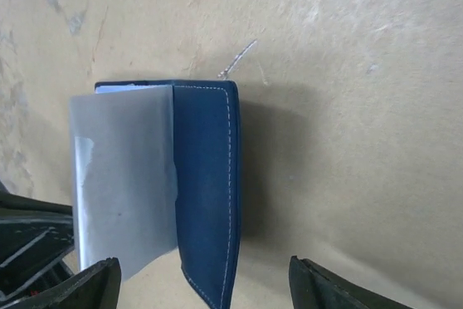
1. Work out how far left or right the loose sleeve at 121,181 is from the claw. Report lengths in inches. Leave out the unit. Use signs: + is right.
-1.6
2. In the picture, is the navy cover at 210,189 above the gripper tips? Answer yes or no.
Yes
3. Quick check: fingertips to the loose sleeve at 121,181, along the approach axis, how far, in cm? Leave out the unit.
5.1
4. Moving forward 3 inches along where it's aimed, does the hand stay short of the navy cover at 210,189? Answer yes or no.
No
